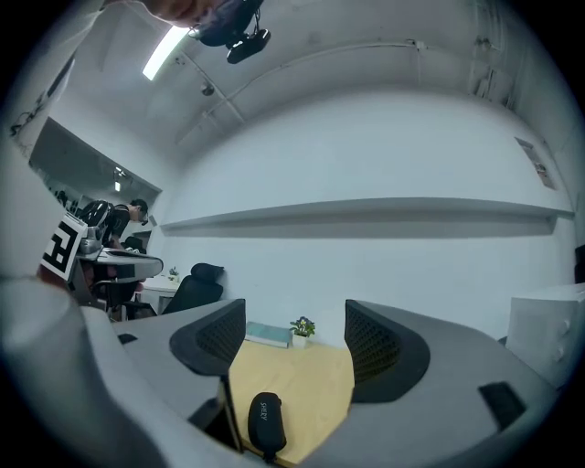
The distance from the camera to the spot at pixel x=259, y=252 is 98 centimeters.
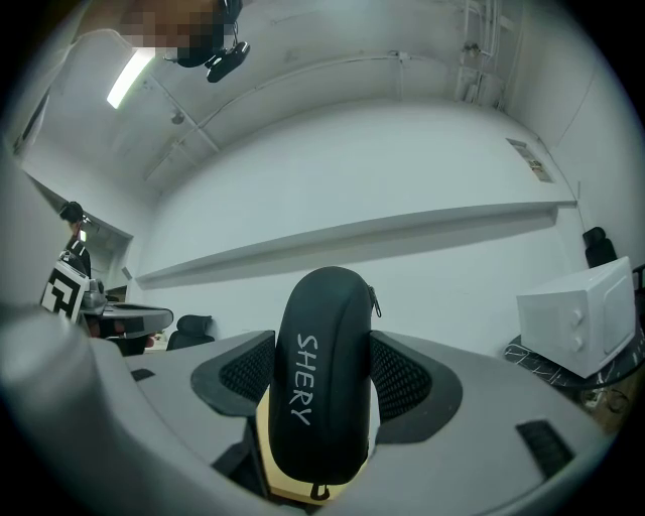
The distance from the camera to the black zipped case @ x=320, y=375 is 8 centimeters.
